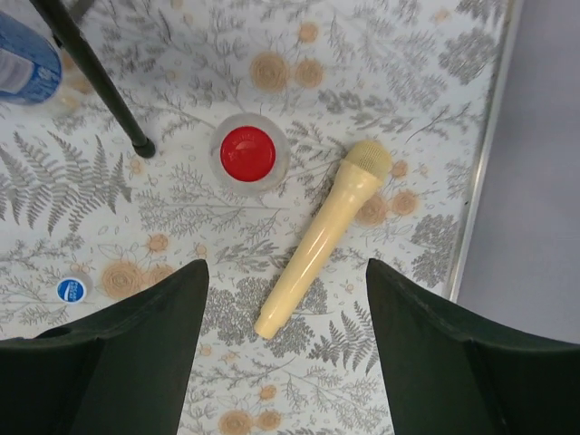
Operator: To drag the blue label at (x=31, y=67) away from the cap at (x=248, y=149), should I pull it rightward in the picture?
A. yes
B. no
Robot: B. no
Operator: If you sort the cap at (x=248, y=149) and the blue label at (x=31, y=67) by negative x ascending, which is at index 0, the cap at (x=248, y=149) or the blue label at (x=31, y=67)?
A. the cap
B. the blue label
Robot: A. the cap
